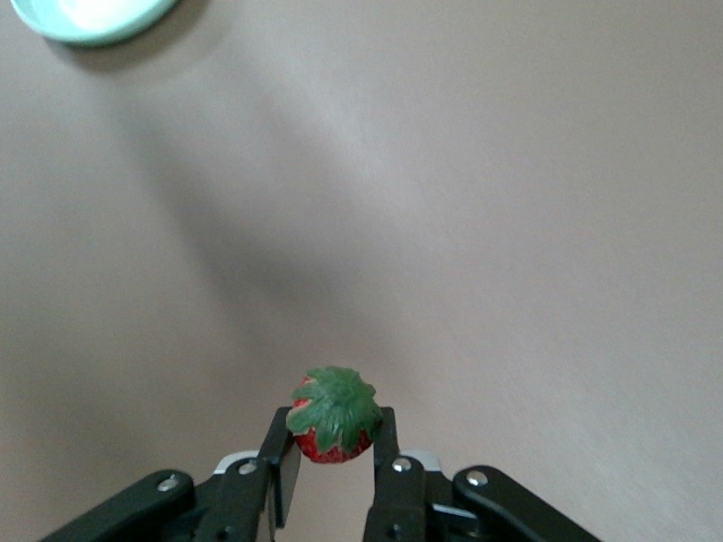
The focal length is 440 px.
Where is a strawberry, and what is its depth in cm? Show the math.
Position in the image: (334, 414)
Edges: (333, 367), (333, 462)
Size in the image = 462 - 367 = 95 px
Physical size ≈ 3.1 cm
Depth = focal length · physical size / size in the image = 440 · 3.1 / 95 = 14.4 cm
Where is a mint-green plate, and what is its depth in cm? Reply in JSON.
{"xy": [71, 22], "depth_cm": 39.3}
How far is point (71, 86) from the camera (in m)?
0.398
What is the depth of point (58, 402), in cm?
33.2
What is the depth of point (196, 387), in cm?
31.8
